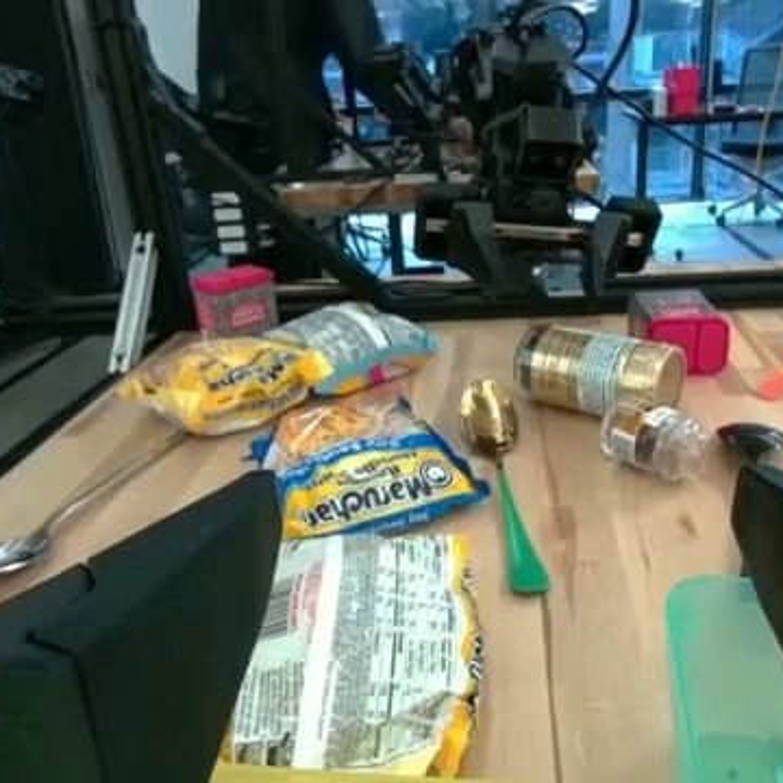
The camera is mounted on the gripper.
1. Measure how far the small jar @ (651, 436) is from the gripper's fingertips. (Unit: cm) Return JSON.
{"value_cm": 33.0}
